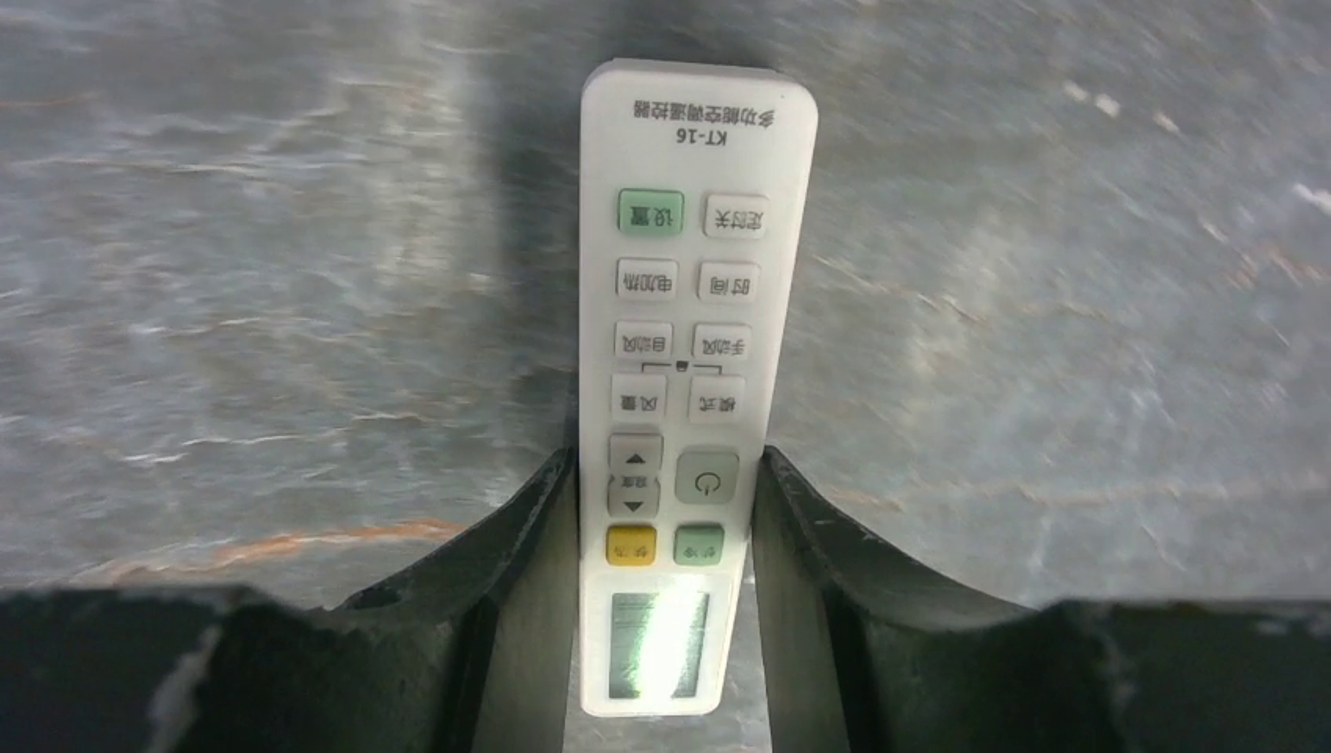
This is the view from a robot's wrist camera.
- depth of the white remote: 10 centimetres
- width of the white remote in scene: 3 centimetres
